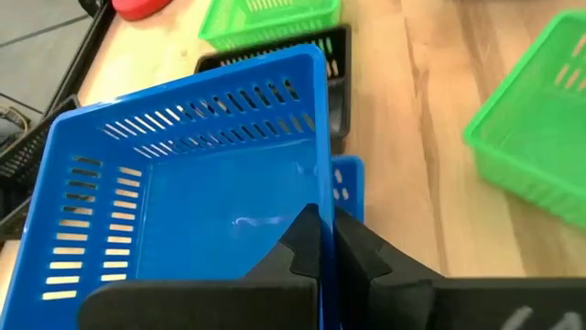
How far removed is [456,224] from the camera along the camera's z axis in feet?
0.695

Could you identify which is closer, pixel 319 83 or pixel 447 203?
pixel 319 83

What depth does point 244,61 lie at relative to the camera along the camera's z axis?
0.128m

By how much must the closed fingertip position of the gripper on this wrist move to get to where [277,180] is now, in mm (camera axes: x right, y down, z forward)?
(-20, -12, 54)

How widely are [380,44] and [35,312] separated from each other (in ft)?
1.100

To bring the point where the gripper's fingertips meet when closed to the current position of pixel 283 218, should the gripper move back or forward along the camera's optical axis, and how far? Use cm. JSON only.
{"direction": "forward", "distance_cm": 4.6}

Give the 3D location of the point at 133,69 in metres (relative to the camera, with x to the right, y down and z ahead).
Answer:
(-0.251, -0.152, 0.456)

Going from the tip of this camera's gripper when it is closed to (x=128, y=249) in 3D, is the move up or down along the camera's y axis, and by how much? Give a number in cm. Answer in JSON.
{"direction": "down", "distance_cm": 3.1}

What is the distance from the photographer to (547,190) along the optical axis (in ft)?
0.541

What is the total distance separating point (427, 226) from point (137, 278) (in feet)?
0.646

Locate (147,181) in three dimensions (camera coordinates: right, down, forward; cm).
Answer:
(-9.7, 1.0, 19.4)

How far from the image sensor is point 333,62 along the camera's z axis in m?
0.283

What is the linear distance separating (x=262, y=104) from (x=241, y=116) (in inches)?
0.60

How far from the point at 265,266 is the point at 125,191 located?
0.514ft

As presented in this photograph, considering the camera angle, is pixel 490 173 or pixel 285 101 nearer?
pixel 285 101

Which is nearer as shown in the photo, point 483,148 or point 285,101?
point 285,101

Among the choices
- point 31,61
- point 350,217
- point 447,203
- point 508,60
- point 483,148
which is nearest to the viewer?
point 350,217

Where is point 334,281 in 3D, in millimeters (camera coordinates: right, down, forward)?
(11, 32, 84)

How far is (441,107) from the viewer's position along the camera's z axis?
25.5 cm

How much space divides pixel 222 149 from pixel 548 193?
193 mm

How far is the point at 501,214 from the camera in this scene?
0.673 ft

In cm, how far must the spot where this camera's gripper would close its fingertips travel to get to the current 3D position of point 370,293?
5.2

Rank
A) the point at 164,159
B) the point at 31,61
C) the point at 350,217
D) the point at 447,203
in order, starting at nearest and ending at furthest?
the point at 350,217, the point at 164,159, the point at 447,203, the point at 31,61

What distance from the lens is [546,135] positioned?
0.711 ft

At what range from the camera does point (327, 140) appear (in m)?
0.098

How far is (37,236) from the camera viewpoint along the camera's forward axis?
0.144 m

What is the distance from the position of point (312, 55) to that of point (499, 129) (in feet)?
0.558
